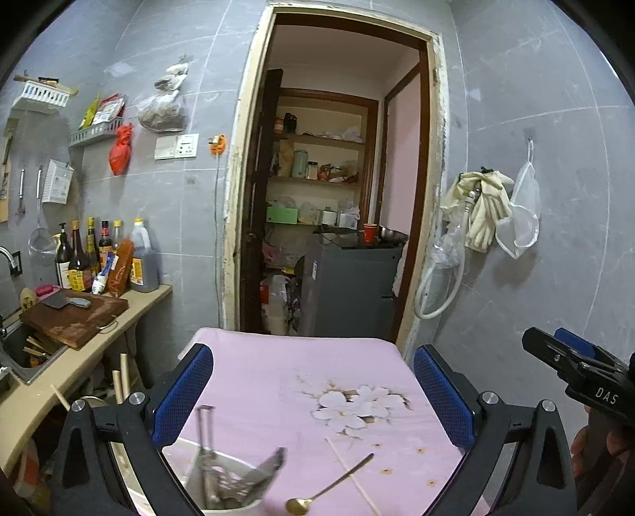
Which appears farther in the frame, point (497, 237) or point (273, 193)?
point (273, 193)

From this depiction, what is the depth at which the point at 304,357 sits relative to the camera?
0.524 meters

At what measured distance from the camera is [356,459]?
0.278 meters

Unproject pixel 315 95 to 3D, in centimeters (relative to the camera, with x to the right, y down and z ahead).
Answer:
(1.8, -153.4, 165.7)

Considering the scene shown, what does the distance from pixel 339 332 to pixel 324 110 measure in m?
1.865

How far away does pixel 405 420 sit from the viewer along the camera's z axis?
355 mm

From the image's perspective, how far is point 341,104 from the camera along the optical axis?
172.7 cm

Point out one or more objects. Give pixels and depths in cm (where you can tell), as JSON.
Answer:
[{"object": "counter", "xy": [143, 302], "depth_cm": 64.6}, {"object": "white utensil holder", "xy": [238, 506]}, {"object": "wooden cutting board", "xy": [76, 322]}, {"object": "grey cabinet", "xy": [353, 290], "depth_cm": 126.4}, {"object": "table", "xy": [278, 381], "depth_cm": 44.0}, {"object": "gold spoon", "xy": [330, 486], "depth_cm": 23.1}]

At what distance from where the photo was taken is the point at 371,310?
1.312m

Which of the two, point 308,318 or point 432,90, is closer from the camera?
point 432,90

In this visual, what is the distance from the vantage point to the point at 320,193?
6.722 feet

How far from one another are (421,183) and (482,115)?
39.8 centimetres

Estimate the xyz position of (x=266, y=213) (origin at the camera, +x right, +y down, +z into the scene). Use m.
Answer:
(-0.369, -0.498, 1.851)

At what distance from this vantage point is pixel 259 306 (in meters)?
1.726

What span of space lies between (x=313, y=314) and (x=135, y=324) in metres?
0.910

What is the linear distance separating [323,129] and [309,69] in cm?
61.0

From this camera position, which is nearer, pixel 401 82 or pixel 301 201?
pixel 401 82

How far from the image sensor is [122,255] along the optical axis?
0.643 meters
